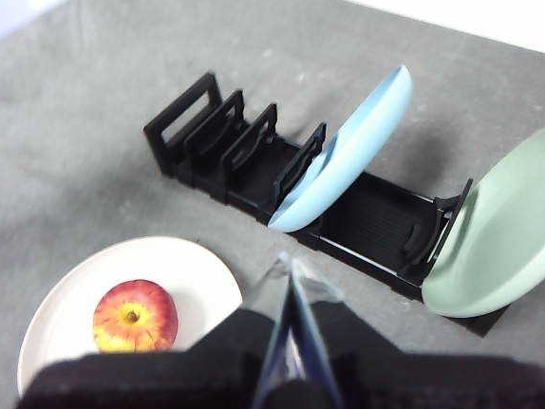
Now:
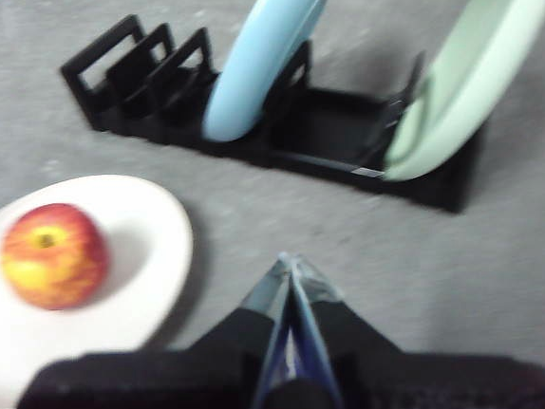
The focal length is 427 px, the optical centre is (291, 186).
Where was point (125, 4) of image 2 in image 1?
[198, 25]
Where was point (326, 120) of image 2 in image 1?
[373, 207]
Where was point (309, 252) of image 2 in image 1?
hidden
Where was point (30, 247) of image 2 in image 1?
[118, 323]
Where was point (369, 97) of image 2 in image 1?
[416, 195]
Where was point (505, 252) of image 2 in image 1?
hidden
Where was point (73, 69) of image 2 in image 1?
[154, 130]
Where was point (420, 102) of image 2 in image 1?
[463, 214]
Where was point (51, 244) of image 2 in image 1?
[136, 321]
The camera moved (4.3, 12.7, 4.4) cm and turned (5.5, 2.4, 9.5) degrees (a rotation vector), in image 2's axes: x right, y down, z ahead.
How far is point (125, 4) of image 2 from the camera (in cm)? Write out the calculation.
Same point in image 1: (198, 25)
Lens distortion: small
Corrected for the turn = (198, 25) rotated by (-5.5, -2.4, -9.5) degrees = (161, 87)
Shift in y = 87 − 4 = 83 px
Pixels from centre = 87 − 186 = -99 px
Depth = (focal length × move down − pixels from centre × move ahead) ÷ shift = (427 × 12.7 − (-99) × 4.4) ÷ 83 = (5422.9 − (-435.6)) ÷ 83 = 5858.5 ÷ 83 = 70.6 cm
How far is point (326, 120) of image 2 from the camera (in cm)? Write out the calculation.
Same point in image 1: (373, 207)
Lens distortion: small
Corrected for the turn = (373, 207) rotated by (-5.5, -2.4, -9.5) degrees = (361, 235)
Shift in y = 235 − 120 = 115 px
Pixels from centre = 235 − 186 = 49 px
Depth = (focal length × move down − pixels from centre × move ahead) ÷ shift = (427 × 12.7 − 49 × 4.4) ÷ 115 = (5422.9 − 215.6) ÷ 115 = 5207.3 ÷ 115 = 45.3 cm
